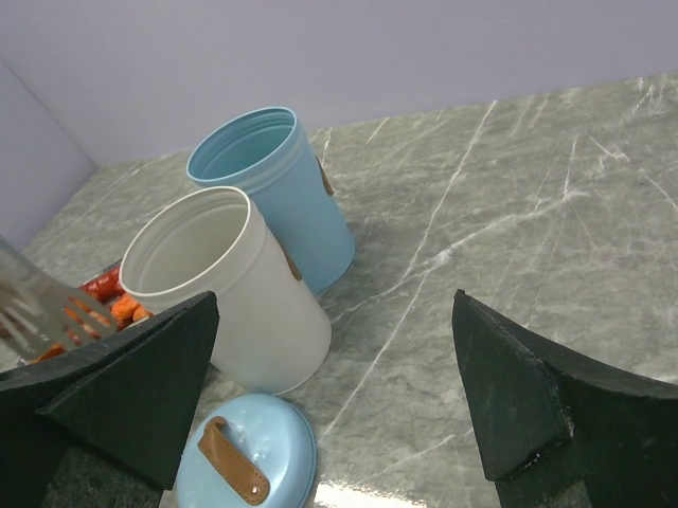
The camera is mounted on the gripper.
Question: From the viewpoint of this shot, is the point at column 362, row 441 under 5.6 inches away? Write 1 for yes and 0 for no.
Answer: 0

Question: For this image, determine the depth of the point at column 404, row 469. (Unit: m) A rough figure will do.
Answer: 0.29 metres.

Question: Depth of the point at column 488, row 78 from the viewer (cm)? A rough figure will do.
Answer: 53 centimetres.

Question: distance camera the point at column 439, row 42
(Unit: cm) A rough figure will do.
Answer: 52 centimetres.

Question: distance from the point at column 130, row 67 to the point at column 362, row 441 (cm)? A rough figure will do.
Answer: 68 centimetres.

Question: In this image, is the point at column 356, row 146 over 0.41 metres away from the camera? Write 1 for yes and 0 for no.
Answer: 1

